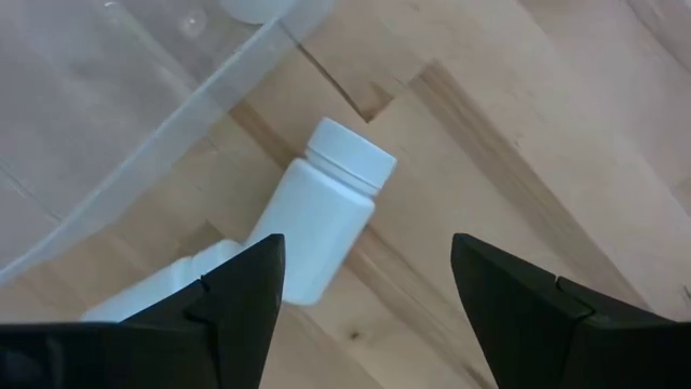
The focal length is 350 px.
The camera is 0.169 metres above the table.
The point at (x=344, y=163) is 0.037 metres above the table.
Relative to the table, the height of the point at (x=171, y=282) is 0.032 metres.
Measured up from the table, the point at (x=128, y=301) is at 0.028 metres.
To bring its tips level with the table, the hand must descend 0.064 metres.
